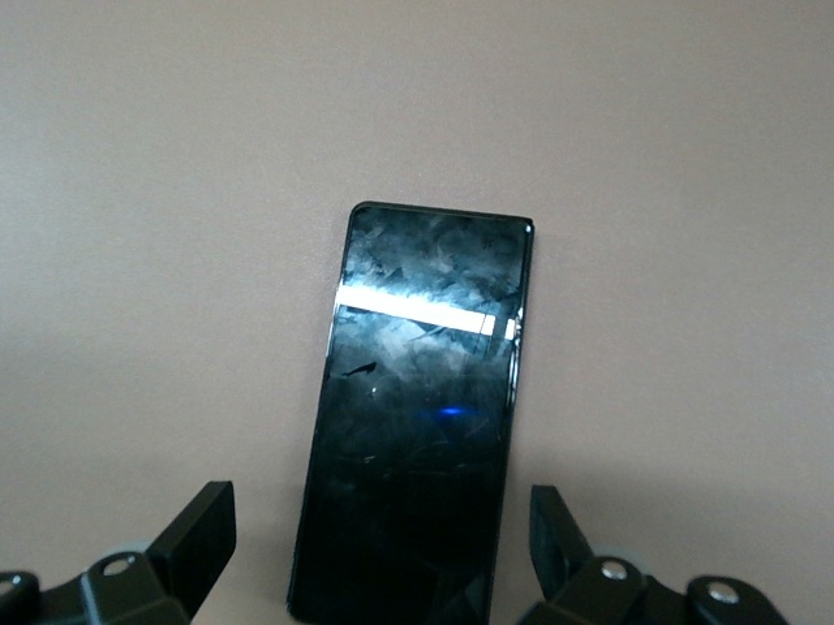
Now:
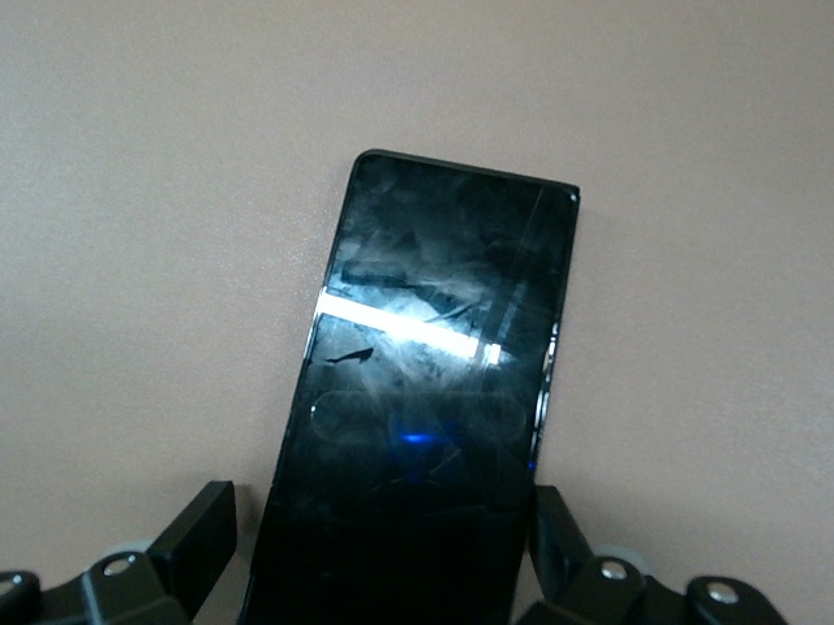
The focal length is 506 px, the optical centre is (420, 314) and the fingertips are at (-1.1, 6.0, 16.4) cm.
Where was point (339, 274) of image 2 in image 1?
[345, 306]
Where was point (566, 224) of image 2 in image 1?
[523, 250]
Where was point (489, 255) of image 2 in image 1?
[462, 282]
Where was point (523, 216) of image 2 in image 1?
[487, 247]
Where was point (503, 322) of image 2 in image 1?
[476, 334]
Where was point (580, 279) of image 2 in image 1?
[539, 289]
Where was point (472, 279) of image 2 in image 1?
[450, 302]
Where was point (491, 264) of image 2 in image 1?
[464, 289]
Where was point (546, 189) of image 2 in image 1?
[505, 223]
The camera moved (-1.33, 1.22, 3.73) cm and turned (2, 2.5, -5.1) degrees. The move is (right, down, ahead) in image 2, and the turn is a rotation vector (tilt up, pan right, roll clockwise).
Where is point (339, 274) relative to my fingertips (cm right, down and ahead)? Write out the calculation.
In image 1: (345, 306)
Lens distortion: small
Corrected for the turn = (345, 306) rotated by (-2, -2.5, 5.1) degrees = (323, 316)
Shift in y = 316 - 274 = 42 px
Pixels from centre = 316 - 314 = 2 px
Depth = (focal length * move down - pixels from centre * move ahead) / shift = (506 * 1.22 - 2 * 3.73) / 42 = (617.32 - 7.46) / 42 = 609.86 / 42 = 14.5 cm
Right of the camera = (x - centre x) * depth / focal length = (339 - 420) * 14.5 / 506 = -2.3 cm
Down from the camera = (y - centre y) * depth / focal length = (274 - 314) * 14.5 / 506 = -1.1 cm
From the fingertips = (right, down, depth) - fingertips = (-2.3, -1.1, 14.5) - (-1.1, 6.0, 16.4) = (-1.2, -7.1, -1.9) cm
If I closed now, would that point be between the fingertips? no
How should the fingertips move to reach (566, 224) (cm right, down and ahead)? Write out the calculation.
In image 1: (523, 250)
Lens distortion: small
Corrected for the turn = (523, 250) rotated by (-2, -2.5, 5.1) degrees = (504, 277)
Shift in x = 504 - 566 = -62 px
Pixels from centre = 504 - 420 = 84 px
Depth = (focal length * move right - pixels from centre * move ahead) / shift = (506 * (-1.33) - 84 * 3.73) / (-62) = (-672.98 - 313.32) / (-62) = -986.3 / (-62) = 15.9 cm
Right of the camera = (x - centre x) * depth / focal length = (566 - 420) * 15.9 / 506 = 4.6 cm
Down from the camera = (y - centre y) * depth / focal length = (224 - 314) * 15.9 / 506 = -2.8 cm
From the fingertips = (right, down, depth) - fingertips = (4.6, -2.8, 15.9) - (-1.1, 6.0, 16.4) = (5.7, -8.8, -0.5) cm
If I closed now, would that point be between the fingertips? no
